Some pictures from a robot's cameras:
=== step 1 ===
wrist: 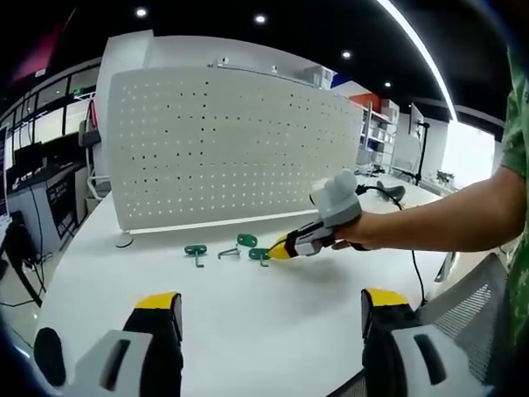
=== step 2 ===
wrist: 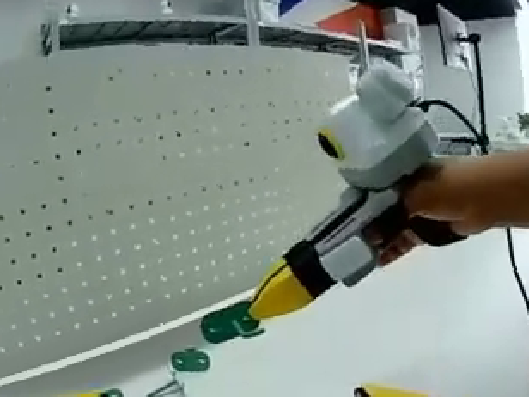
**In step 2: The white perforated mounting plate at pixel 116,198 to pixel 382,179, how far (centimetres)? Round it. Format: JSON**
{"answer_cm": 31}

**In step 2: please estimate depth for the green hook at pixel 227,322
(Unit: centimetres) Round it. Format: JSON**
{"answer_cm": 25}

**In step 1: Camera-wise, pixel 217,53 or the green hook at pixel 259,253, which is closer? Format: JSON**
{"answer": "green hook at pixel 259,253"}

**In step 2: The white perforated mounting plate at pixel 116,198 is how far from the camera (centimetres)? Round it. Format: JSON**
{"answer_cm": 40}

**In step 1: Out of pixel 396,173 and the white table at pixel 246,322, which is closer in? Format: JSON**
{"answer": "white table at pixel 246,322"}

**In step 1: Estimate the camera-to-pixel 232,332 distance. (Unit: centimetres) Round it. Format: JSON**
{"answer_cm": 19}

